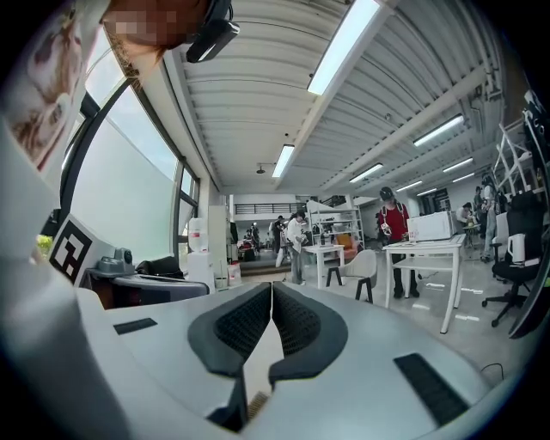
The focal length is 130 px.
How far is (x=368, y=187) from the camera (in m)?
4.62

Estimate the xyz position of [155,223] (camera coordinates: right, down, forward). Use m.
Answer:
(-1.632, 0.085, 1.408)

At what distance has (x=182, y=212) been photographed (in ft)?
7.45

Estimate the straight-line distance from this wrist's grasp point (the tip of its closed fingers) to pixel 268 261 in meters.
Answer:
3.98

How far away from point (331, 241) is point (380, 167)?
2.67 meters

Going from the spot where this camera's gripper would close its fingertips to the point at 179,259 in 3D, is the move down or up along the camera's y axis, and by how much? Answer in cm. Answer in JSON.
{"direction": "down", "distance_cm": 64.2}

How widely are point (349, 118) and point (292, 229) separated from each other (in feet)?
7.67

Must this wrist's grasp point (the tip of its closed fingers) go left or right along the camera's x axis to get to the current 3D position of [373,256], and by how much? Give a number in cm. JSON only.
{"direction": "right", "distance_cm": 88.5}

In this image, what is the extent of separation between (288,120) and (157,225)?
2581 millimetres

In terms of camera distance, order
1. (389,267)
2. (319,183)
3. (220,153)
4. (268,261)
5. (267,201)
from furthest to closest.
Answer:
(267,201) → (319,183) → (268,261) → (220,153) → (389,267)

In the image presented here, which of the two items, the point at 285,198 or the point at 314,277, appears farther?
the point at 285,198

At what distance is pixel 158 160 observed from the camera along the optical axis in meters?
1.42

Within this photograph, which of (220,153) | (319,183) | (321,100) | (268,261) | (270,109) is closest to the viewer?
(321,100)

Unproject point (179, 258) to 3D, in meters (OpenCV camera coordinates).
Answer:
(-1.601, 0.684, 1.848)

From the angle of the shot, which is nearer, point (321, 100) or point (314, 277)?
point (321, 100)

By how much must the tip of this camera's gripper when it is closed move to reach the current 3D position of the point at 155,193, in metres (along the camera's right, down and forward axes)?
(-1.626, -0.380, 1.288)

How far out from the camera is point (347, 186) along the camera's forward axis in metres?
4.74

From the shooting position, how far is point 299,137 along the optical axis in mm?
2143

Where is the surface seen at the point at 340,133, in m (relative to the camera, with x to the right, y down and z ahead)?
(1.303, -1.653, 2.132)

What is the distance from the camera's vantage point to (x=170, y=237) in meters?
1.74

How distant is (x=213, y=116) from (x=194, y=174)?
1.53 meters

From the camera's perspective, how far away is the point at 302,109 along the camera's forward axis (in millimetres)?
1643

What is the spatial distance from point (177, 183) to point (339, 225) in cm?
486.5

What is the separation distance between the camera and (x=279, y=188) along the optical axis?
4.55 m

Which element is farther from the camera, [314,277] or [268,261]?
[268,261]

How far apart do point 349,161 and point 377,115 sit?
5.302 ft

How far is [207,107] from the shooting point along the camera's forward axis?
56.69 inches
